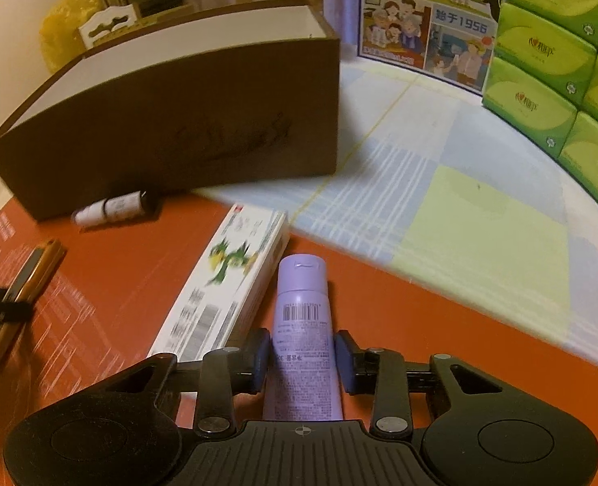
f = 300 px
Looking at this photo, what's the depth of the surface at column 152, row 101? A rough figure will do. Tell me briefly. Somewhere near 0.18 meters.
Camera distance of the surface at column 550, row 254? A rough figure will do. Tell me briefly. Looks like 0.19 meters.
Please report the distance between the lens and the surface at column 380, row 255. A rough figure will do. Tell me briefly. 0.20 meters or so.
